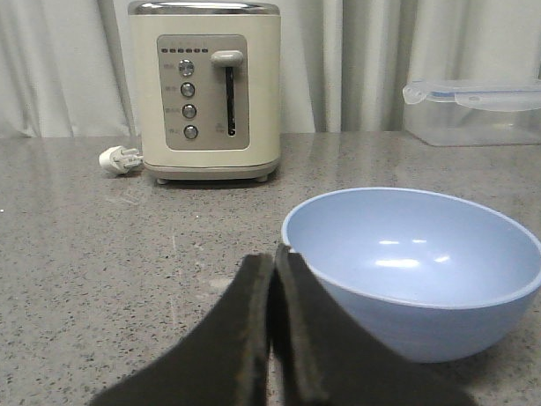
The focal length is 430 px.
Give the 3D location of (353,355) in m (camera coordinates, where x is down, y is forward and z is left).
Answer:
(0.024, 0.069, -0.013)

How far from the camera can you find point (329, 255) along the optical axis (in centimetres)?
28.0

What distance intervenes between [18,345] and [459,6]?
2.297 feet

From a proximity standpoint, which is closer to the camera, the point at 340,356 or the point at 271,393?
the point at 340,356

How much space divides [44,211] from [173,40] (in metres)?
0.199

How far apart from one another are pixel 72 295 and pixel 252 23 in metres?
0.273

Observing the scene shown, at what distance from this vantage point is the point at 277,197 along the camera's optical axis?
1.422ft

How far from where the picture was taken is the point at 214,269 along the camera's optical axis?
311mm

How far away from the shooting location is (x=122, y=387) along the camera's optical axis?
6.1 cm

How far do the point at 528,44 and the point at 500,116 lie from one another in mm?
167

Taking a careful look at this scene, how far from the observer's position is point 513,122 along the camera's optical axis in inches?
23.00

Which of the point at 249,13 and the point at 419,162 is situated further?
the point at 419,162

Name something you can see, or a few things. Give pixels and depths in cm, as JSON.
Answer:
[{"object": "cream toaster", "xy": [205, 91], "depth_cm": 40.9}]

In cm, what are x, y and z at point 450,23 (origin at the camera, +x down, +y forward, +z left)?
(-27.6, 65.6, -27.7)

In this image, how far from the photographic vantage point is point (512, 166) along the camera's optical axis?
51.8cm

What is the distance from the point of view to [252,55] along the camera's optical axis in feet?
1.317

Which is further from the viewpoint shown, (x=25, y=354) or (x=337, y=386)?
(x=25, y=354)

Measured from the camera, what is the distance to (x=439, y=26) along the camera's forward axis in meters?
0.650
